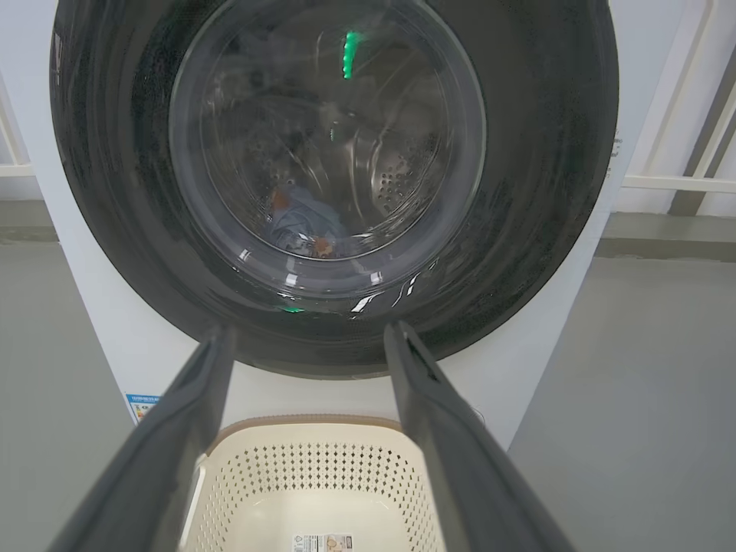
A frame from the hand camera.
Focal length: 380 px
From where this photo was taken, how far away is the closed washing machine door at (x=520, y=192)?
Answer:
approx. 33.7 cm
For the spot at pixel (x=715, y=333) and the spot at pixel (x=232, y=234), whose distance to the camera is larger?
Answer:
the spot at pixel (x=715, y=333)
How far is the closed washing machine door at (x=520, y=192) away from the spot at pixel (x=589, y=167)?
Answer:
approx. 5.3 cm
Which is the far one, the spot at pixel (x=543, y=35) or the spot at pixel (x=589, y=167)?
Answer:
the spot at pixel (x=589, y=167)
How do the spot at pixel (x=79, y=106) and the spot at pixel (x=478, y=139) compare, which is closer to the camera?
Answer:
the spot at pixel (x=79, y=106)
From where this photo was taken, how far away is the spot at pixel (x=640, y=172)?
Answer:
approx. 127.7 cm
